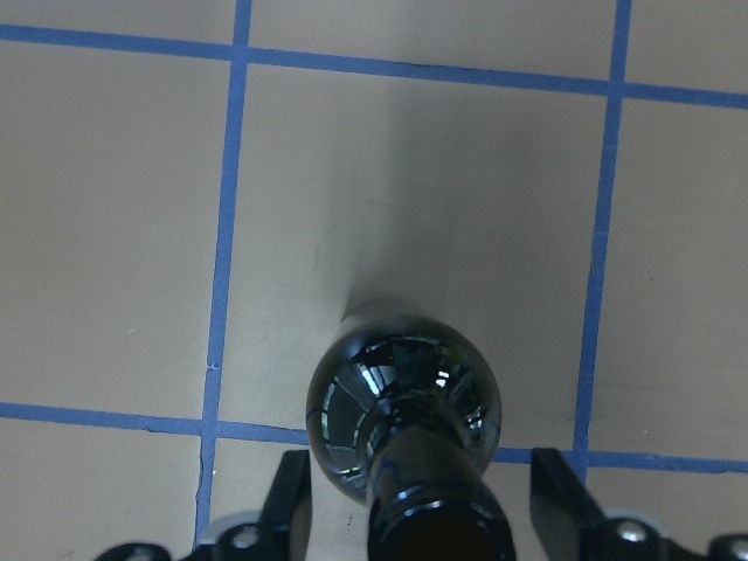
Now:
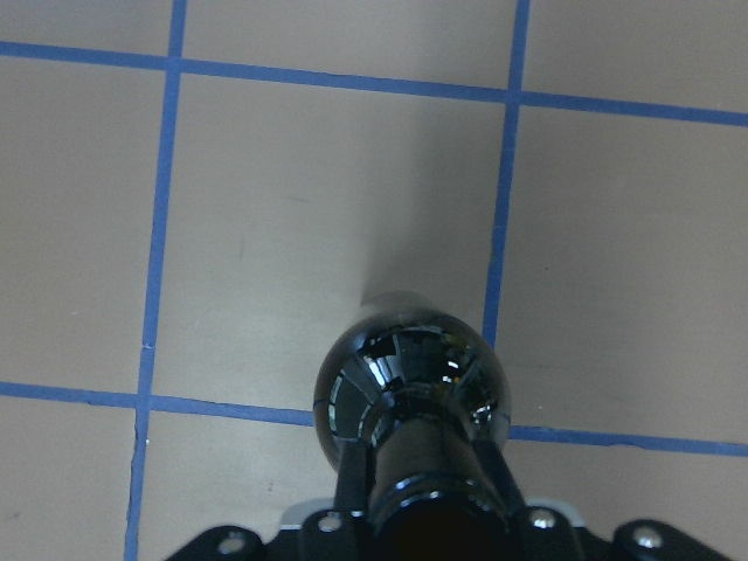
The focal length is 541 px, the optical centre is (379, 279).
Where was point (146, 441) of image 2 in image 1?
[213, 471]
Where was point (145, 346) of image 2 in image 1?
[211, 367]
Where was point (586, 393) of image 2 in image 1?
[695, 415]
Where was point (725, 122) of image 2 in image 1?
out of view
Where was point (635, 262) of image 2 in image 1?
out of view
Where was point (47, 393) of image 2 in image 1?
[103, 419]
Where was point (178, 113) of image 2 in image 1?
[245, 110]
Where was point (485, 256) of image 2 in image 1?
[585, 265]
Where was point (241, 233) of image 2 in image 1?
[315, 241]
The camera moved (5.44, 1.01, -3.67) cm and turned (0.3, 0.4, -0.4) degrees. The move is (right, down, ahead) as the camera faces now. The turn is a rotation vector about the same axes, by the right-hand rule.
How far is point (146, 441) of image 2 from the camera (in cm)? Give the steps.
Same point in image 1: (213, 471)
Lens distortion: small
Corrected for the turn = (213, 471) rotated by (-0.3, -0.4, 0.4) degrees = (207, 473)
Disparity in x = 207 - 146 = 61 px
Pixels from centre = 207 - 379 = -172 px
Depth = (focal length · move right - pixels from centre · move ahead) / disparity = (541 · 5.44 - (-172) · (-3.67)) / 61 = (2943.04 - 631.24) / 61 = 2311.8 / 61 = 37.9 cm
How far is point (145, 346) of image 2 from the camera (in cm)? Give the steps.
Same point in image 1: (211, 367)
Lens distortion: small
Corrected for the turn = (211, 367) rotated by (-0.3, -0.4, 0.4) degrees = (206, 369)
Disparity in x = 206 - 145 = 61 px
Pixels from centre = 206 - 379 = -173 px
Depth = (focal length · move right - pixels from centre · move ahead) / disparity = (541 · 5.44 - (-173) · (-3.67)) / 61 = (2943.04 - 634.91) / 61 = 2308.13 / 61 = 37.8 cm
